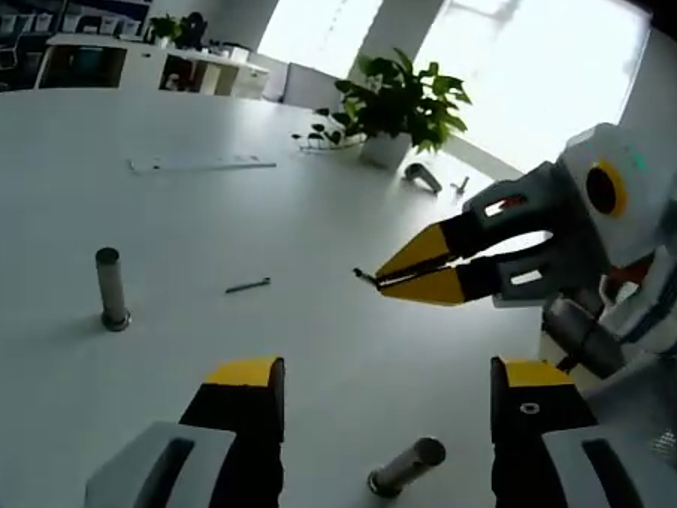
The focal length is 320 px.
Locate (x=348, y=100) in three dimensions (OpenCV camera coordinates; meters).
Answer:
(0.021, -0.432, 0.828)

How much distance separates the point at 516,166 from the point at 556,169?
2386 mm

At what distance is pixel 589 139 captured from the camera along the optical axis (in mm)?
109

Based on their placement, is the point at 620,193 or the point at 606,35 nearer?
the point at 620,193

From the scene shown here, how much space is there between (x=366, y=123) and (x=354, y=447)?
78.8 centimetres

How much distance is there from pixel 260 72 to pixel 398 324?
3.18 m

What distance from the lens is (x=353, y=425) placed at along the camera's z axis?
0.720ft

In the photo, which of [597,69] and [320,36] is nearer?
[597,69]

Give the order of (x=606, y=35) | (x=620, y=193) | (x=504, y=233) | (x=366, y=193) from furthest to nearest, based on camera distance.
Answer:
(x=606, y=35), (x=366, y=193), (x=504, y=233), (x=620, y=193)

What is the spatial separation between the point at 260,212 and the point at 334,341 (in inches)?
9.02

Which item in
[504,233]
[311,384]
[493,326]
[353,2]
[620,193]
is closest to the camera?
[620,193]

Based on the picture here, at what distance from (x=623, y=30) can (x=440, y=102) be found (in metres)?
2.28

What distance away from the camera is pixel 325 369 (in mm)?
259

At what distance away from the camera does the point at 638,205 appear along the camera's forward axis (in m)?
0.09

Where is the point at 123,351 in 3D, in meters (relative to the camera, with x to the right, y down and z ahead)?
(-0.164, 0.077, 0.191)

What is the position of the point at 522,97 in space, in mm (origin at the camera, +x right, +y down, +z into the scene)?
(1393, -1193, 1927)

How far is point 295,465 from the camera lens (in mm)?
177

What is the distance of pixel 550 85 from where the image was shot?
5.770ft

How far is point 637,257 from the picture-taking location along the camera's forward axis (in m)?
0.10

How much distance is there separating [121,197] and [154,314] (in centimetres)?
19.5

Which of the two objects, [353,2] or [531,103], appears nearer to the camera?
[531,103]

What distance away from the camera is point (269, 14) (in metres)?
3.27

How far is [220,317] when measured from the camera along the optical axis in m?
0.26
